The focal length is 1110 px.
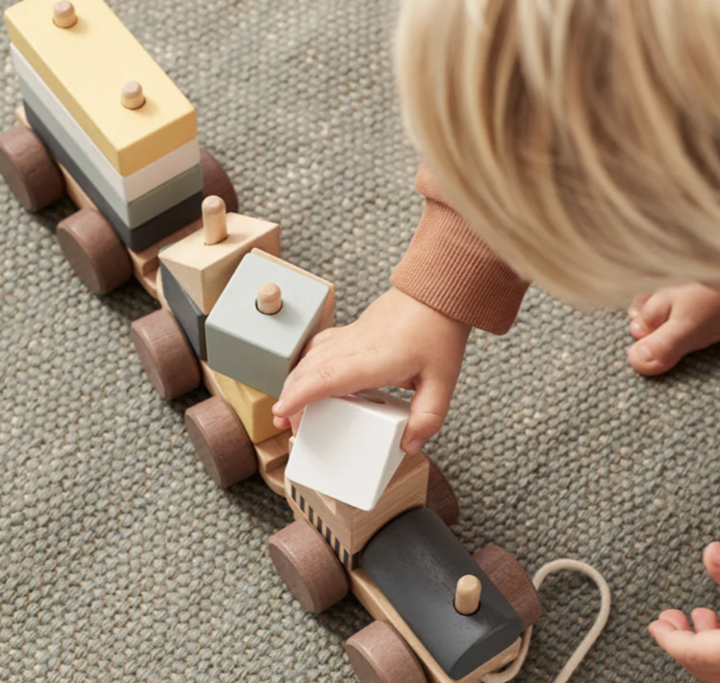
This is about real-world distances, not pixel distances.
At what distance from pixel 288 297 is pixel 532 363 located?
240 mm

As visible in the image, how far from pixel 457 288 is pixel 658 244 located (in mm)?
271

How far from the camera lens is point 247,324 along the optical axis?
0.70 metres

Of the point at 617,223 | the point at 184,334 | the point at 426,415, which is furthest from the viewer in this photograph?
the point at 184,334

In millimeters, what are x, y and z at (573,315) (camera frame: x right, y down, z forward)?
(168, -20, 881)

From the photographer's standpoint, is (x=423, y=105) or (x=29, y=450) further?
(x=29, y=450)

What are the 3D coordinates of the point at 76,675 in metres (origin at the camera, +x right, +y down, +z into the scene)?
(-0.19, 0.23, 0.75)

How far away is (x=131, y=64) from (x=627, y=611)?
520 mm

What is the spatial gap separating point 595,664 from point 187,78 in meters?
0.58

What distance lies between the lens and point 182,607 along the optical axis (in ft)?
2.53

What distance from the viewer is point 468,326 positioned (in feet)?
2.31

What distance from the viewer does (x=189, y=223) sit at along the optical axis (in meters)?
0.83

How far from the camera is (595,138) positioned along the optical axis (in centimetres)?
39

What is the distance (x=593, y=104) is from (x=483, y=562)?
1.39 feet

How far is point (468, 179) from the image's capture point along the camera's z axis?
43 centimetres

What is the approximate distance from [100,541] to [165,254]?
0.21m

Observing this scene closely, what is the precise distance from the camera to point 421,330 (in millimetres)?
689

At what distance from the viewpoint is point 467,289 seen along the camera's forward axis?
0.68 metres

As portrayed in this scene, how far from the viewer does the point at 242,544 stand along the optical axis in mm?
794

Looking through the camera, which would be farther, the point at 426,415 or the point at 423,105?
the point at 426,415

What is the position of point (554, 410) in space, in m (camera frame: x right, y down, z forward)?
(0.15, 0.05, 0.85)

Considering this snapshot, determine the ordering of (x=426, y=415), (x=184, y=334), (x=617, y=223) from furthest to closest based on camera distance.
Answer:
(x=184, y=334) → (x=426, y=415) → (x=617, y=223)

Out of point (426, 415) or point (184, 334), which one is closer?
point (426, 415)
